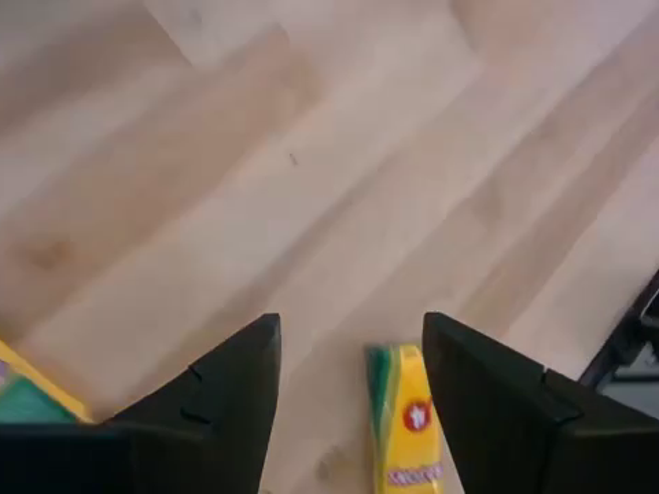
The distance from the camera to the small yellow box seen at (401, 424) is 8.2 in.
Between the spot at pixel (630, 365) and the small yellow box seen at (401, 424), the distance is 7.0 in.
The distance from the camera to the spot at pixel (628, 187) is 11.8 in.
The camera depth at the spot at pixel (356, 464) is 8.7 in.
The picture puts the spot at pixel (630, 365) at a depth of 11.3 in.
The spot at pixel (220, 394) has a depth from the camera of 2.5 in.
